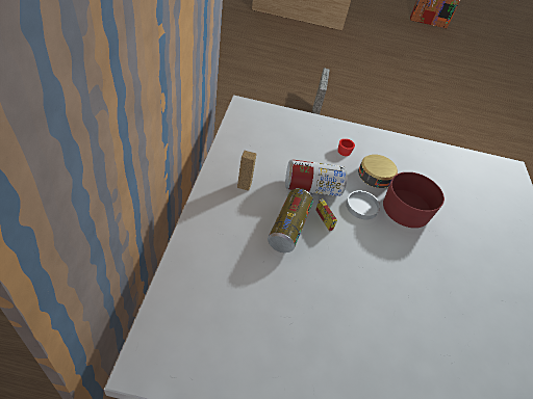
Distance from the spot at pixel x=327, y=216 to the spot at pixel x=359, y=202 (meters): 0.111 meters
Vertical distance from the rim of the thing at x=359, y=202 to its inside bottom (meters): 0.011 meters
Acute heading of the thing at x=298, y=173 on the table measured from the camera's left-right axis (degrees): 2°
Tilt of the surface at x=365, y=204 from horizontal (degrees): 1°
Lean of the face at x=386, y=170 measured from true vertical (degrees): 90°
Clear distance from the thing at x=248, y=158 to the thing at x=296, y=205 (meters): 0.083 meters
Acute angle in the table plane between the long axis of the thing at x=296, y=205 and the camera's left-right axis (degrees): 70°
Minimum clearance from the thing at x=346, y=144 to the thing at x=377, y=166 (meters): 0.039 meters
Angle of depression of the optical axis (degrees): 47°
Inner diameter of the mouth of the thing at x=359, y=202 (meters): 0.067 meters
